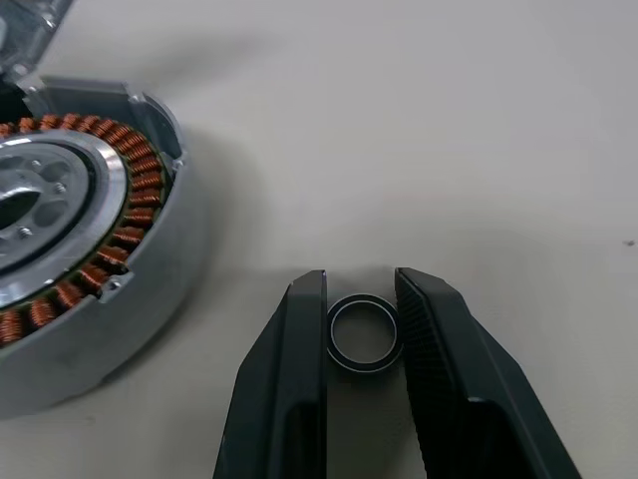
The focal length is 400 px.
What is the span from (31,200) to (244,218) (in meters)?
0.056

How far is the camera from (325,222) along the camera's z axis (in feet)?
0.393

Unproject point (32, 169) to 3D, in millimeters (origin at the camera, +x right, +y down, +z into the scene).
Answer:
(-76, -19, 106)

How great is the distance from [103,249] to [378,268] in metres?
0.070

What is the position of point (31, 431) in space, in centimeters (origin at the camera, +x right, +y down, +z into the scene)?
(-6.5, 4.4, 8.9)

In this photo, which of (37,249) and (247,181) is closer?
(37,249)

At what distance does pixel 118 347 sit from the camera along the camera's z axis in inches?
3.47

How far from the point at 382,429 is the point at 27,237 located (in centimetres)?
9.3

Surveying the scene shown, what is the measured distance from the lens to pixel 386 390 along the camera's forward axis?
8.9 cm

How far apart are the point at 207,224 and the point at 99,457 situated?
6.6 cm

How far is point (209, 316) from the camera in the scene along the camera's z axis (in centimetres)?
10.4

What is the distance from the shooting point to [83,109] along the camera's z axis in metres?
0.120

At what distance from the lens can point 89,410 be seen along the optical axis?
0.092 meters

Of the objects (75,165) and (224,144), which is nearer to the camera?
(75,165)

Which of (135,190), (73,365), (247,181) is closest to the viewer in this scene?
(73,365)

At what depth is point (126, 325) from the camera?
0.087 metres

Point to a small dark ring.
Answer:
(366, 366)

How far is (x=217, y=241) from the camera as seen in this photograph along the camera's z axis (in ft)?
0.386
